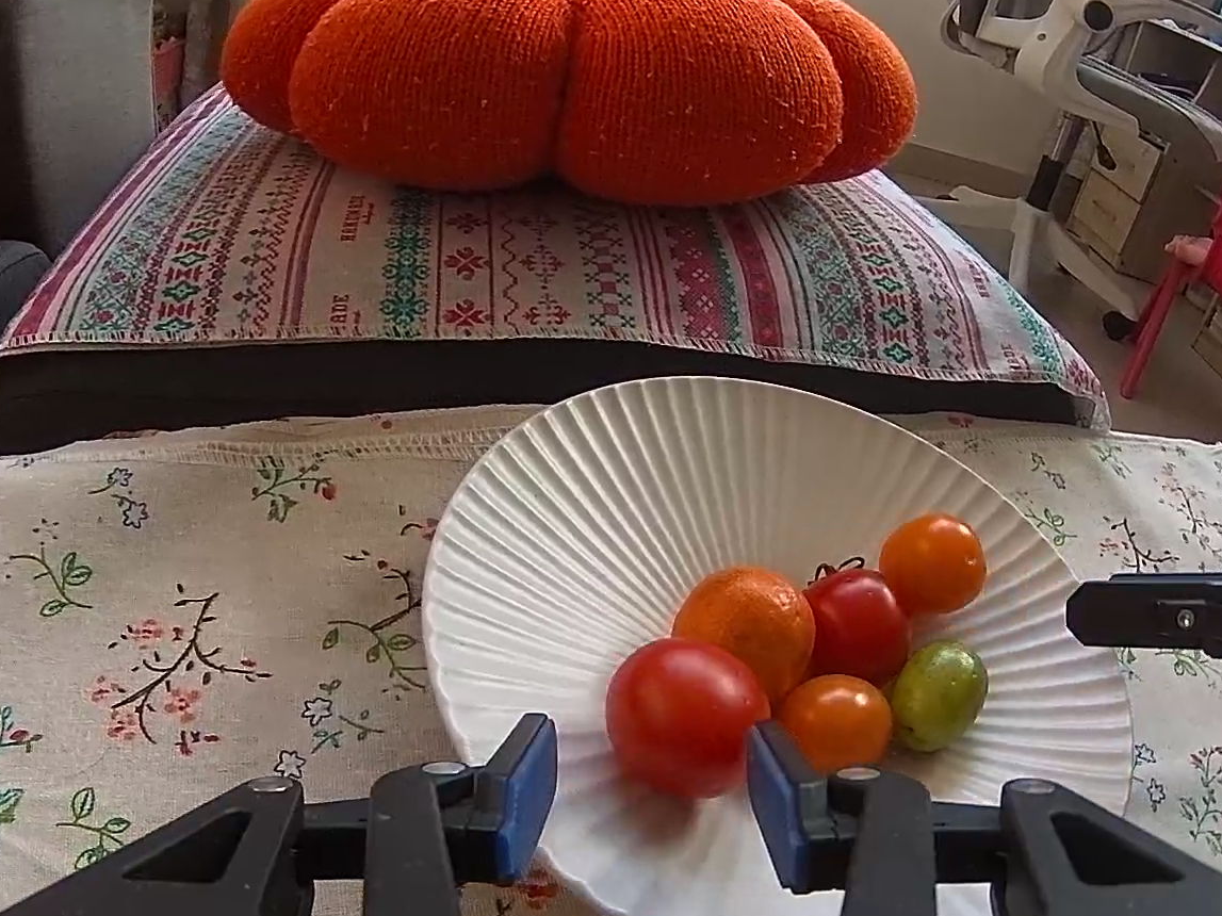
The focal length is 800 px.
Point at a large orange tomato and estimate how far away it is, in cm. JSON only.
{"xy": [933, 562], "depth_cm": 24.0}
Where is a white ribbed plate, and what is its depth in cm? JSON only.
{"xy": [569, 518], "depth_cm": 23.9}
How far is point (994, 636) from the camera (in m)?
0.25
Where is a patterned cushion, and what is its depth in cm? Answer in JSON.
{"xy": [505, 262], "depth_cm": 30.8}
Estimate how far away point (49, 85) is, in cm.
30.0
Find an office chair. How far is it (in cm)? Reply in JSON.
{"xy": [1102, 38], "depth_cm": 92.5}
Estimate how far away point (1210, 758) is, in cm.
25.7
